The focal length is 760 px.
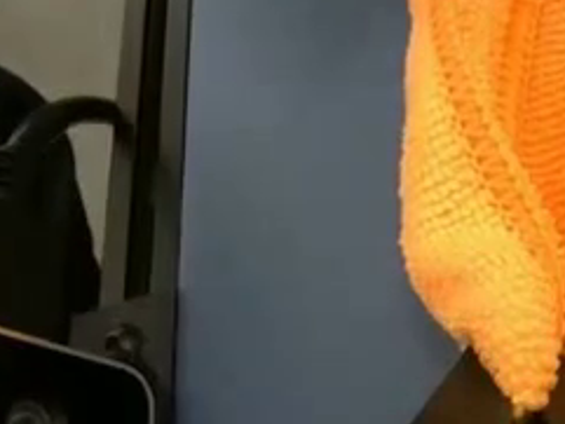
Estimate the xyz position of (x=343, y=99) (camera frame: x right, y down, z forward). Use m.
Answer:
(0.012, -0.021, 0.147)

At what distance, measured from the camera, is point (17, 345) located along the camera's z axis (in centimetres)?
10.9

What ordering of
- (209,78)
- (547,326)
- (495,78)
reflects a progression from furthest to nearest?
(209,78) > (495,78) > (547,326)

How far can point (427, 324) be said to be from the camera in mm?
119

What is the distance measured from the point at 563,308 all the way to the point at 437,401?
24 mm

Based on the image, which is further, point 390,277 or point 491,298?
point 390,277

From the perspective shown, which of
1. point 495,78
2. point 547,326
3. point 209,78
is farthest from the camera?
point 209,78

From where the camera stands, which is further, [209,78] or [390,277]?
[209,78]

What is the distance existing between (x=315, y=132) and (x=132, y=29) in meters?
0.061

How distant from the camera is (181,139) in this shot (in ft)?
0.535

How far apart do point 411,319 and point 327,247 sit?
22 millimetres

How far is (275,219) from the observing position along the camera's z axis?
14.3 centimetres

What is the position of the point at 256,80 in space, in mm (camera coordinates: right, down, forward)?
(-4, -27, 160)

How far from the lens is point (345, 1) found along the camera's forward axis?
158 millimetres

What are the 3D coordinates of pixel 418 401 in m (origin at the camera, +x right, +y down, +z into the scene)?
(0.021, 0.029, 0.114)

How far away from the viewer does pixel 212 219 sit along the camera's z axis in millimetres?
150

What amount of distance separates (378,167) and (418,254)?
0.037 meters

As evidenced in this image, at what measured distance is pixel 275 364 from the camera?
12.9 centimetres

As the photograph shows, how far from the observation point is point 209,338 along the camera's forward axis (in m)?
0.138

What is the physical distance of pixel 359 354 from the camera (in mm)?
123

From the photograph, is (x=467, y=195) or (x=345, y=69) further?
(x=345, y=69)
